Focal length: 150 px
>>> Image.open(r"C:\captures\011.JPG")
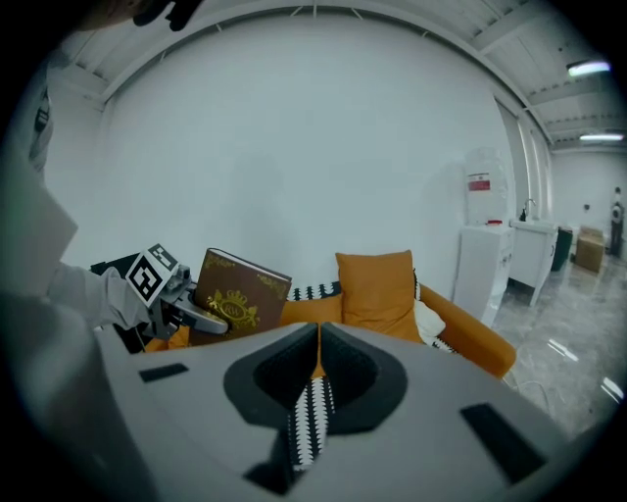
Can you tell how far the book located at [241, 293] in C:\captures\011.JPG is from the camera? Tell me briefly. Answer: About 21.6 cm.
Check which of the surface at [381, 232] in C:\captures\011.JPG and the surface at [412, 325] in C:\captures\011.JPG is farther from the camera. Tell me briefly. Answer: The surface at [381, 232] in C:\captures\011.JPG is farther.
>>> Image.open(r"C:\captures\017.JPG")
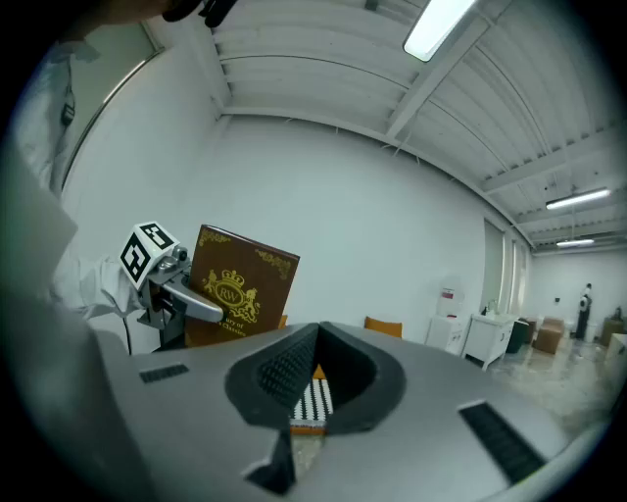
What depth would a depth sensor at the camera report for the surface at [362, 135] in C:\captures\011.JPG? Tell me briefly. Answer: It's about 61.0 cm away.
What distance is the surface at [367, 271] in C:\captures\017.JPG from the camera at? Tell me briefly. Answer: That's 129.3 cm.
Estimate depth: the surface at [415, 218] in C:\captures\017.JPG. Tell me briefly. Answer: Estimated at 138.0 cm.
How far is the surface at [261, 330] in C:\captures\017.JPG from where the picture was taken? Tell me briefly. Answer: About 18.3 cm from the camera.
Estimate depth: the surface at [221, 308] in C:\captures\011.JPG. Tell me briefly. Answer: About 21.3 cm.
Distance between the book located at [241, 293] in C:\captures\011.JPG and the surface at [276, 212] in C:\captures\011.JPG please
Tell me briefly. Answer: It comes to 52.5 cm.
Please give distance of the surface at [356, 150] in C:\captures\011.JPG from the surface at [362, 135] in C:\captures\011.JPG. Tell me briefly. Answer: approx 9.6 cm
